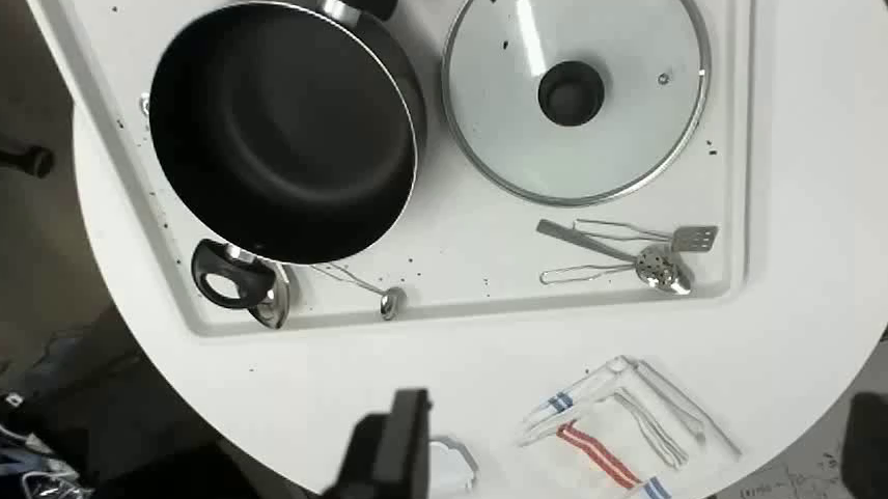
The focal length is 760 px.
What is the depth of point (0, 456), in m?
1.71
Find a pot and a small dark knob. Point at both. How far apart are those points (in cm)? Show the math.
Pot: at (284, 98), depth ≈ 76.1 cm
Small dark knob: at (570, 84), depth ≈ 66.2 cm
Difference in the image plane ≈ 27.5 cm
Depth difference = 76.1 − 66.2 = 9.9 cm
Straight-line distance = √(difference in the image plane² + depth difference²) = √(27.5² + 9.9²) = 29.2 cm
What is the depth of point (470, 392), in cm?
95.5
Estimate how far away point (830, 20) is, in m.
0.66
